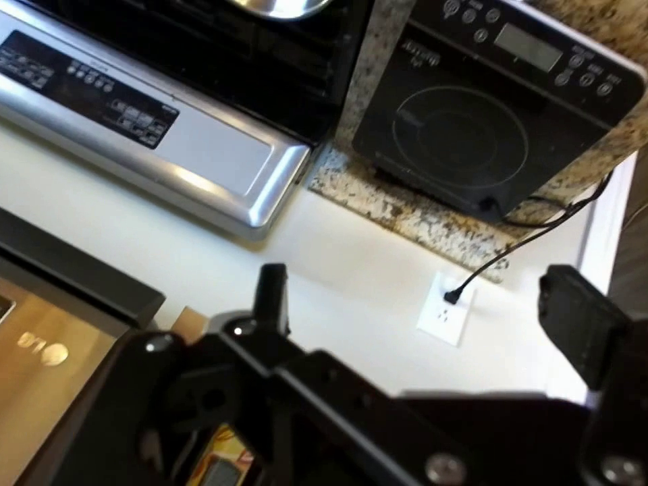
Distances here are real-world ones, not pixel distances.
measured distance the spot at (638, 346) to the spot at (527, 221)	35 in
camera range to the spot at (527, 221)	37 in
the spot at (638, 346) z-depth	4 in
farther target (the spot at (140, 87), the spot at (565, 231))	The spot at (565, 231)
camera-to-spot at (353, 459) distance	3 in
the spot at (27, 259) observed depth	17 in
